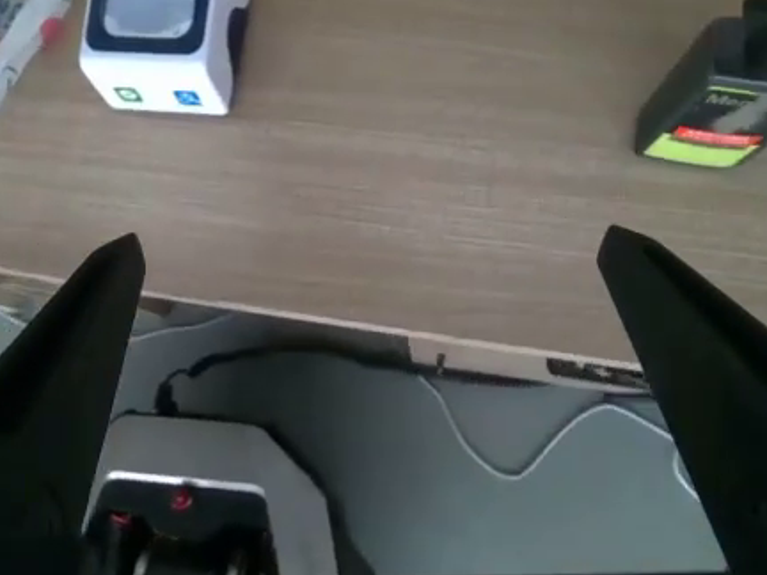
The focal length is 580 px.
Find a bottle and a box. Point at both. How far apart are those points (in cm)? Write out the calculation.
Bottle: at (755, 77), depth: about 27.7 cm
Box: at (167, 7), depth: about 38.4 cm
Difference across the image: about 32.4 cm
Depth difference = 38.4 - 27.7 = 10.7 cm
Distance = sqrt(difference across the image^2 + depth difference^2) = sqrt(32.4^2 + 10.7^2) = 34.1 cm
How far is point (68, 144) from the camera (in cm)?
44.5
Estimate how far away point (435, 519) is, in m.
1.052
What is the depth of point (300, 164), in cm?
41.2
